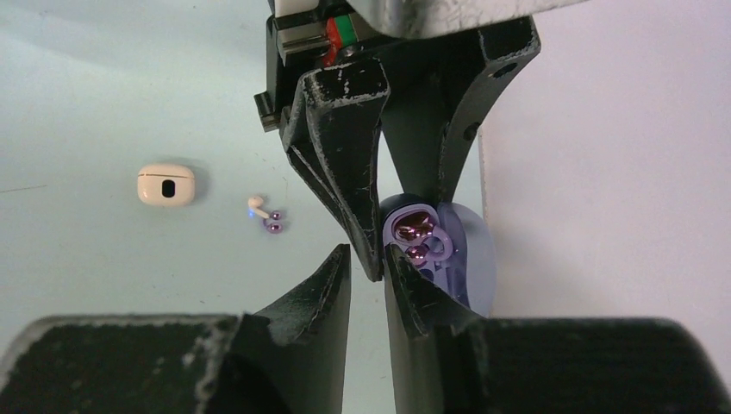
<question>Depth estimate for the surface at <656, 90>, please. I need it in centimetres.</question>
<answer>52.1 cm.</answer>
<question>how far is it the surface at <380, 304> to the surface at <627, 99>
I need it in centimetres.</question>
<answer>47.8 cm.</answer>
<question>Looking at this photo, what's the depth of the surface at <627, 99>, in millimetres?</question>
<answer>550 mm.</answer>
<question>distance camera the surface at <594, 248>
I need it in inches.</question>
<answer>22.1 in.</answer>
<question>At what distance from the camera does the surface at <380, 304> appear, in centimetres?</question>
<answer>53.4 cm.</answer>
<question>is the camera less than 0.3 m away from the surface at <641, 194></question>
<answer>No.</answer>
